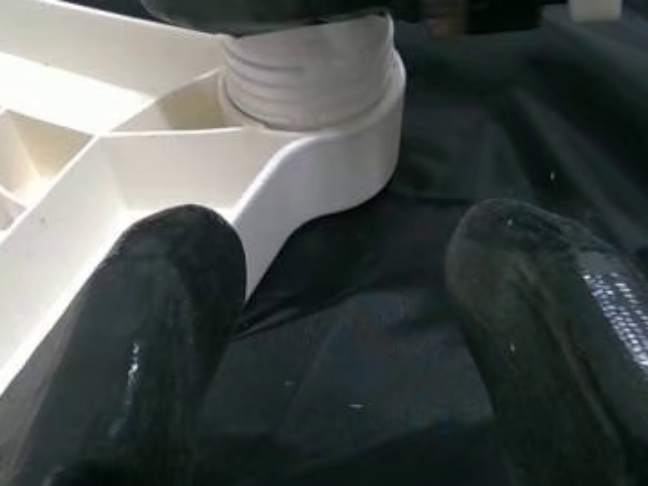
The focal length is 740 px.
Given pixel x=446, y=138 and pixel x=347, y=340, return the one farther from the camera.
Pixel x=446, y=138.
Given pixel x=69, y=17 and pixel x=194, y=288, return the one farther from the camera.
Pixel x=69, y=17.
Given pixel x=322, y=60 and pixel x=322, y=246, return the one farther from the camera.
Pixel x=322, y=246.
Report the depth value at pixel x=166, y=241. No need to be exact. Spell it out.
Three inches.
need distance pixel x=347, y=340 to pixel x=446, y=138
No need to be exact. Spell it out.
Three inches.
